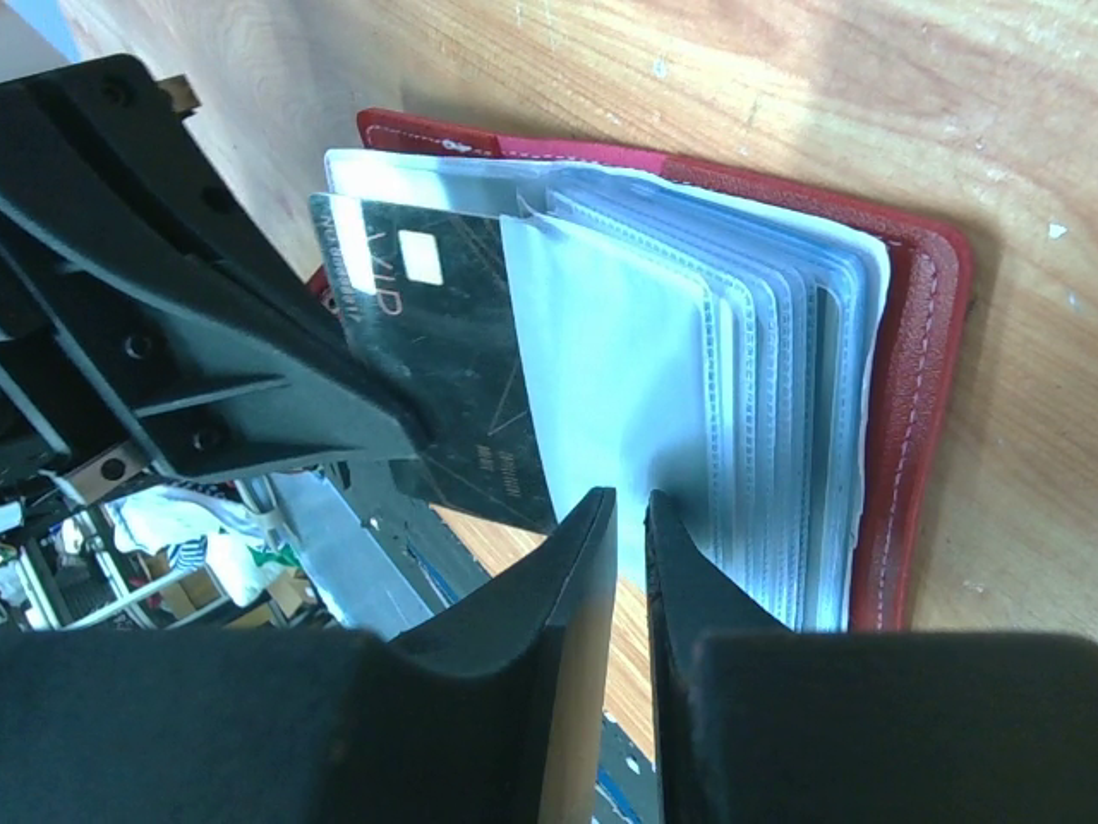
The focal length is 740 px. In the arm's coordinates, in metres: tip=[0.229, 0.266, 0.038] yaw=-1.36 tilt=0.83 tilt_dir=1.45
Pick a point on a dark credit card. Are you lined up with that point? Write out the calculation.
Dark credit card: at (441, 368)
Where the gripper would land if it went straight down: (636, 499)
Error right in the picture ≈ -0.053 m
Error up in the picture ≈ 0.012 m
Picture right, in the arm's axes = (cos(yaw), sin(yaw)) = (cos(-1.36), sin(-1.36)) = (0.209, -0.978)
Picture up, in the arm's axes = (-sin(yaw), cos(yaw)) = (0.978, 0.209)
Move = error right · picture right + error up · picture up = -0.053 · (0.209, -0.978) + 0.012 · (0.978, 0.209) = (0.001, 0.054) m
New position = tip + move = (0.229, 0.266) + (0.001, 0.054) = (0.230, 0.320) m
Distance to move = √(0.001² + 0.054²) = 0.054 m
Lined up (within 0.02 m)? 0.054 ≥ 0.02, so no
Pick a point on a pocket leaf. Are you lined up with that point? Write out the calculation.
Pocket leaf: at (606, 380)
Where the gripper would land if it went straight down: (636, 499)
Error right in the picture ≈ -0.009 m
Error up in the picture ≈ 0.025 m
Picture right, in the arm's axes = (cos(yaw), sin(yaw)) = (cos(-1.36), sin(-1.36)) = (0.209, -0.978)
Picture up, in the arm's axes = (-sin(yaw), cos(yaw)) = (0.978, 0.209)
Move = error right · picture right + error up · picture up = -0.009 · (0.209, -0.978) + 0.025 · (0.978, 0.209) = (0.023, 0.014) m
New position = tip + move = (0.229, 0.266) + (0.023, 0.014) = (0.252, 0.280) m
Distance to move = √(0.023² + 0.014²) = 0.027 m
Lined up (within 0.02 m)? 0.027 ≥ 0.02, so no
